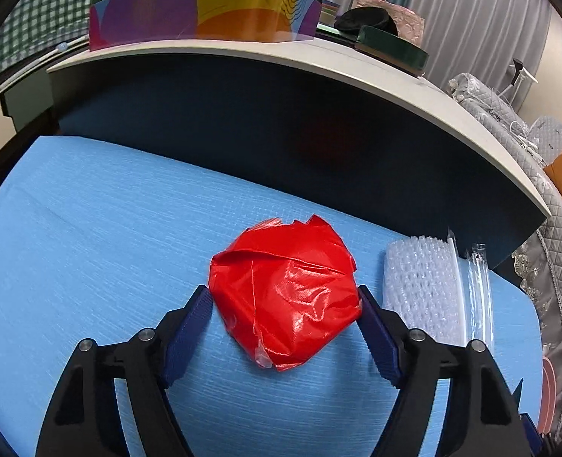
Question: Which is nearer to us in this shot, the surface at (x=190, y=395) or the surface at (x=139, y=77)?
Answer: The surface at (x=190, y=395)

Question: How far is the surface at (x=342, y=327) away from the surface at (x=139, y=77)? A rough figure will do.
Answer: 22 cm

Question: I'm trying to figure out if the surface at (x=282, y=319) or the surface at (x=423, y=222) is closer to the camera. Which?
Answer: The surface at (x=282, y=319)

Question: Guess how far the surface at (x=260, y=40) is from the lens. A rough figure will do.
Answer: 14 cm

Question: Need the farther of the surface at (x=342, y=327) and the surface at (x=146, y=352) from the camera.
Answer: The surface at (x=342, y=327)

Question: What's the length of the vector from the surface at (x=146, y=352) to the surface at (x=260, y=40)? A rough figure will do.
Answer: 20 cm

